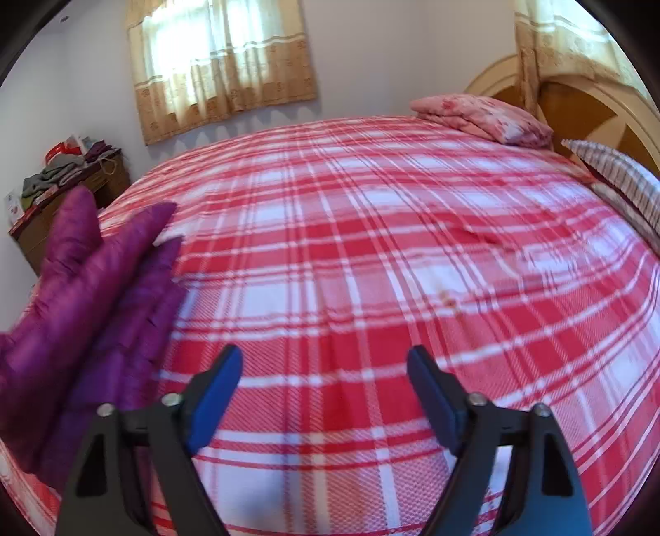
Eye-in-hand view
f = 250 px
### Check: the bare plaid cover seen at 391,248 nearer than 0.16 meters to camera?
No

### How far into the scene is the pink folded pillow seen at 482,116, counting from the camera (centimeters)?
Approximately 60.0 centimeters

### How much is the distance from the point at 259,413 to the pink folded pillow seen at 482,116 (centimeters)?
Approximately 100.9 centimeters

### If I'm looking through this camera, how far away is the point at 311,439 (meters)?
Approximately 0.126 meters

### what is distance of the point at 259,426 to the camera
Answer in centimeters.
Approximately 13.3 centimeters

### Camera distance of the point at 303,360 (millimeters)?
Approximately 168 millimeters

